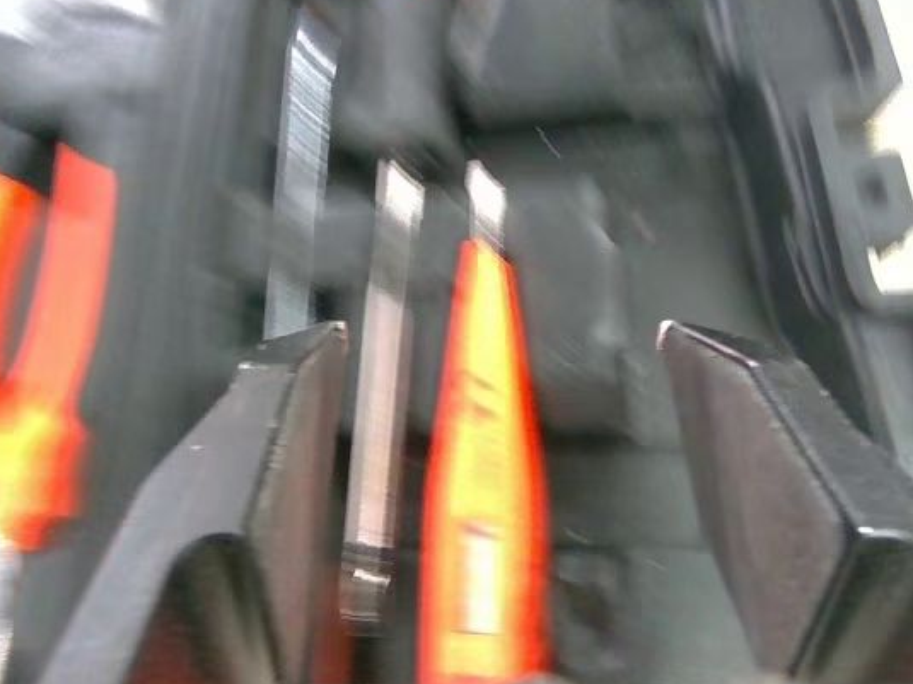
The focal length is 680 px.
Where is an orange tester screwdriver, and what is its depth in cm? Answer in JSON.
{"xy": [487, 529], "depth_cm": 11.1}
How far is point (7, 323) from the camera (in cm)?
15.4
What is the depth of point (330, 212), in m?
0.150
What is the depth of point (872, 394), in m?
0.110
